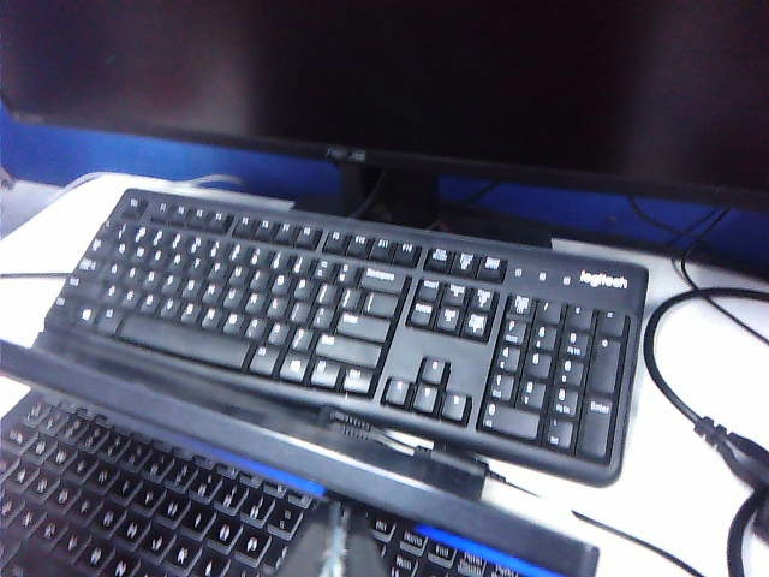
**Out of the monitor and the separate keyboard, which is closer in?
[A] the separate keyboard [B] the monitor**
B

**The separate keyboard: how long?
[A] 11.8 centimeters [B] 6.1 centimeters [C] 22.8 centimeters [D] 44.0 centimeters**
D

